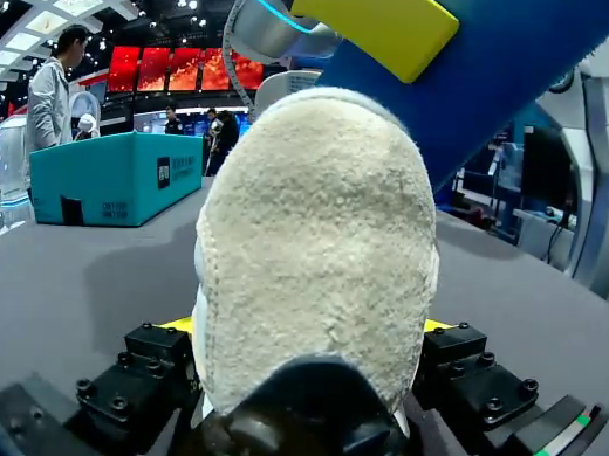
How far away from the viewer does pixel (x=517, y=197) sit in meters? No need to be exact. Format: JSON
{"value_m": 1.68}

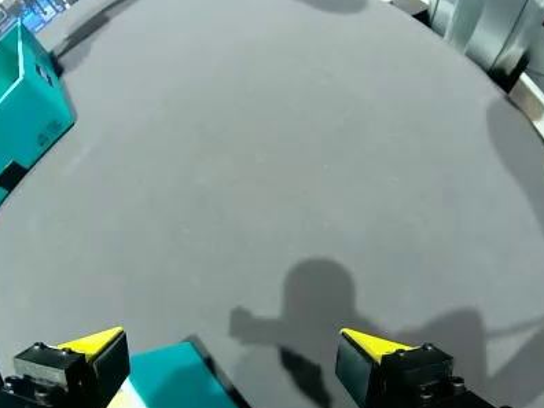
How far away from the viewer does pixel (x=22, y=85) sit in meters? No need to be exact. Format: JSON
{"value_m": 0.27}

